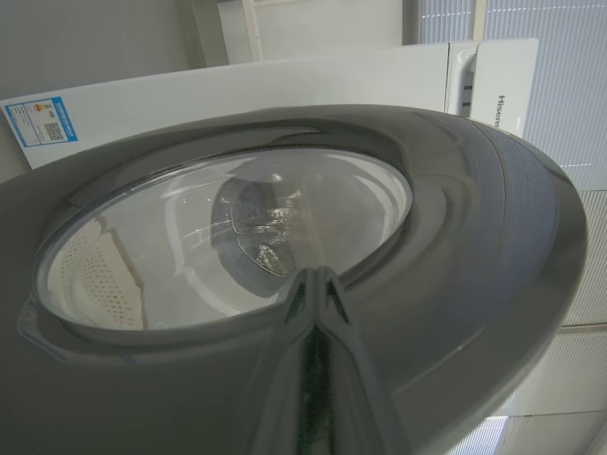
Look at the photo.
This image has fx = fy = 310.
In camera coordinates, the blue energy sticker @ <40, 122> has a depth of 0.50 meters.
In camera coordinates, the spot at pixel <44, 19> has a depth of 0.54 meters.
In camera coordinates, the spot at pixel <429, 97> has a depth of 0.41 meters.
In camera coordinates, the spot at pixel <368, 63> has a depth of 0.40 meters.
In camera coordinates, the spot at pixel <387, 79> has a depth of 0.40 meters.
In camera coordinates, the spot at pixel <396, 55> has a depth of 0.39 meters.
